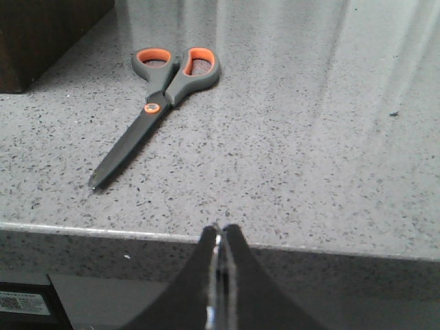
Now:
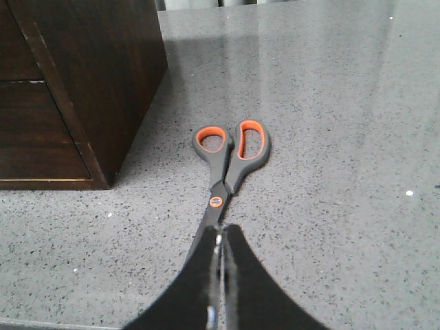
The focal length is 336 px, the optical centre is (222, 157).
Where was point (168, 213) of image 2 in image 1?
[91, 119]
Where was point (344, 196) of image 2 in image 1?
[296, 117]
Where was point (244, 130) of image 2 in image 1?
[193, 58]
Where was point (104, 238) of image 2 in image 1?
[3, 135]
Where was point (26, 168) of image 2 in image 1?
out of view
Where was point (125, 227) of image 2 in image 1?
[33, 128]
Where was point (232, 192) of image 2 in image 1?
[173, 103]
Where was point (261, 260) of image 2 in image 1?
[199, 164]
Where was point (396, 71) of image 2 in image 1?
[351, 31]
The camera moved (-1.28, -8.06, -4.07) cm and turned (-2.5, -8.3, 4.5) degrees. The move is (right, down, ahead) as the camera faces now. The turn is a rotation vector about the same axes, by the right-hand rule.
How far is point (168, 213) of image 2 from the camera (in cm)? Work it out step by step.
Match in image 1: (91, 119)
Lens distortion: small
Without the rotation = (91, 119) rotated by (2.5, 8.3, -4.5) degrees = (141, 114)
Shift in y = 114 - 213 = -99 px
Pixels from centre = 114 - 157 = -43 px
Depth = (focal length · move down - pixels from centre · move ahead) / shift = (336 · (-8.06) - (-43) · (-4.07)) / (-99) = (-2708.16 - 175.01) / (-99) = -2883.17 / (-99) = 29.1 cm
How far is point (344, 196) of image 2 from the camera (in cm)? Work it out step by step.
Match in image 1: (296, 117)
Lens distortion: small
Without the rotation = (296, 117) rotated by (2.5, 8.3, -4.5) degrees = (346, 92)
Shift in y = 92 - 196 = -104 px
Pixels from centre = 92 - 157 = -65 px
Depth = (focal length · move down - pixels from centre · move ahead) / shift = (336 · (-8.06) - (-65) · (-4.07)) / (-104) = (-2708.16 - 264.55) / (-104) = -2972.71 / (-104) = 28.6 cm
